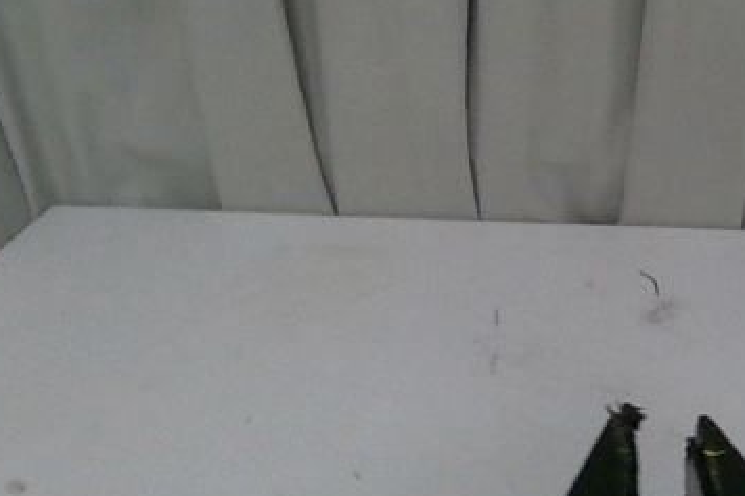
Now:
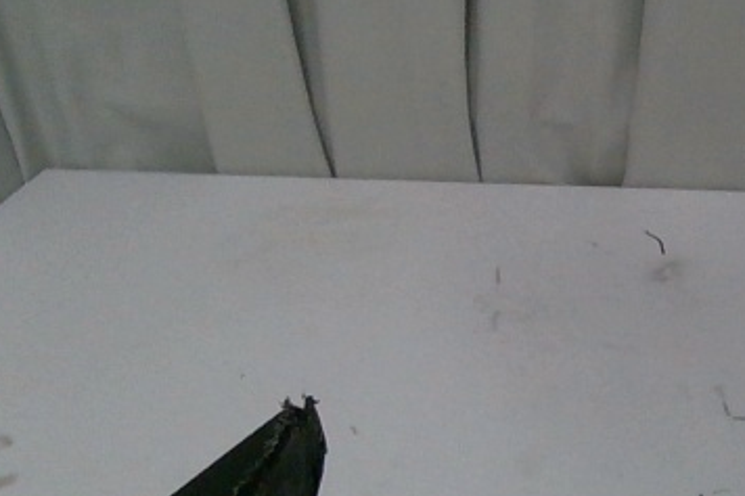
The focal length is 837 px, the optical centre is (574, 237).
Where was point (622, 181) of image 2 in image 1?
[619, 218]
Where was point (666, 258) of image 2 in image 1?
[660, 299]
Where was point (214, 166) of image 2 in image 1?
[219, 203]
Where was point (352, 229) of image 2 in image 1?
[354, 267]
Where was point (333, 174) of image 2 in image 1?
[335, 212]
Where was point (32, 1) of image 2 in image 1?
[43, 44]
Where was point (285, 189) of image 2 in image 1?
[288, 225]
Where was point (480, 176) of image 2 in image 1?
[479, 214]
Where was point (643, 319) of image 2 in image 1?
[637, 361]
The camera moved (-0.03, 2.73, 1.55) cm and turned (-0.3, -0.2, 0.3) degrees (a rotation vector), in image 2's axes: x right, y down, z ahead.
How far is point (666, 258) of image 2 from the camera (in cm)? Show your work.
Same point in image 1: (660, 299)
Lens distortion: small
With the camera's turn undone = (660, 299) rotated by (0.3, 0.2, -0.3) degrees = (663, 294)
Parallax in y = 294 − 258 = 36 px
Pixels from centre = 294 − 237 = 57 px
Depth = (focal length × move down − pixels from centre × move ahead) ÷ parallax = (837 × 2.73 − 57 × 1.55) ÷ 36 = (2285.01 − 88.35) ÷ 36 = 2196.66 ÷ 36 = 61.0 cm
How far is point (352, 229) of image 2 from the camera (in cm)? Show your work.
Same point in image 1: (354, 267)
Lens distortion: small
With the camera's turn undone = (354, 267) rotated by (0.3, 0.2, -0.3) degrees = (357, 264)
Parallax in y = 264 − 229 = 35 px
Pixels from centre = 264 − 237 = 27 px
Depth = (focal length × move down − pixels from centre × move ahead) ÷ parallax = (837 × 2.73 − 27 × 1.55) ÷ 35 = (2285.01 − 41.85) ÷ 35 = 2243.16 ÷ 35 = 64.1 cm
